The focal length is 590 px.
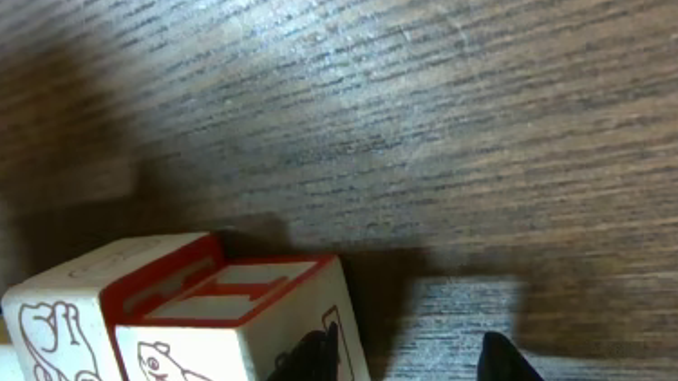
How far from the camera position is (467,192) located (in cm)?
9.8

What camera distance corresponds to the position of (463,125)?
0.095 m

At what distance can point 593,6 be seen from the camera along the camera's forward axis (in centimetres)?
7.9

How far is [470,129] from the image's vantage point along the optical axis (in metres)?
0.095

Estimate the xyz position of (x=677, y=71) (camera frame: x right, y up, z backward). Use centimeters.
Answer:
(4.7, 1.7, -7.6)

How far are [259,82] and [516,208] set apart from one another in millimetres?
54

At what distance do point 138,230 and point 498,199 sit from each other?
0.287 feet

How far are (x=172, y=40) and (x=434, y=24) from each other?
58 millimetres

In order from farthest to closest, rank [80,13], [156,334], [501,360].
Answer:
[80,13], [156,334], [501,360]

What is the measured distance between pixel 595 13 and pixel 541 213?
32 millimetres

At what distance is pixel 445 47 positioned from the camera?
9.3cm

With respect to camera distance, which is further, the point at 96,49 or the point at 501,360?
the point at 96,49

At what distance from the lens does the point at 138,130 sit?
0.135m

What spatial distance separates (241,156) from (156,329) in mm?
37

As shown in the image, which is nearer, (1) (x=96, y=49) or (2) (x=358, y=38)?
(2) (x=358, y=38)

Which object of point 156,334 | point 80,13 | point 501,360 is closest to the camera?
point 501,360

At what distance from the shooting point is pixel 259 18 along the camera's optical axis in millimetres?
110

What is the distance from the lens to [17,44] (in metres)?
0.148

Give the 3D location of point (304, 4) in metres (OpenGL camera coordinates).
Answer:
(-0.006, 0.033, -0.104)

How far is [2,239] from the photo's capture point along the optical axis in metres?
0.174

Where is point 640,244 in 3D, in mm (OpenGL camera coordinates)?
(46, -8, -86)

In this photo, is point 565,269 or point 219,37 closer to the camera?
point 565,269

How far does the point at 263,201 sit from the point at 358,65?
0.036m
